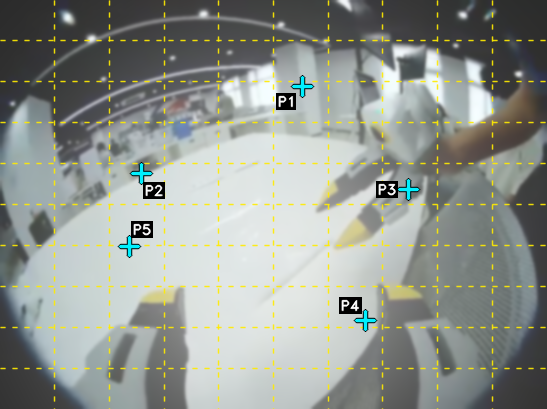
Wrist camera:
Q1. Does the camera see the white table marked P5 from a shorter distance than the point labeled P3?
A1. no

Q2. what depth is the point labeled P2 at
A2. Looking through the camera, the point labeled P2 is about 3.14 meters away.

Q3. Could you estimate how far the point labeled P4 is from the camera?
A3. In this image, the depth of the point labeled P4 is roughly 0.17 meters.

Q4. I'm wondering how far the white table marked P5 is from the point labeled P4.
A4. In the real scene, the point labeled P4 and the white table marked P5 are separated by 0.50 meters, point to point.

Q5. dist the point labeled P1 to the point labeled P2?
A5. The real-world distance between the point labeled P1 and the point labeled P2 is approximately 4.14 meters.

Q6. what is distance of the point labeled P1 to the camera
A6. From the lens, the point labeled P1 is about 3.45 meters away.

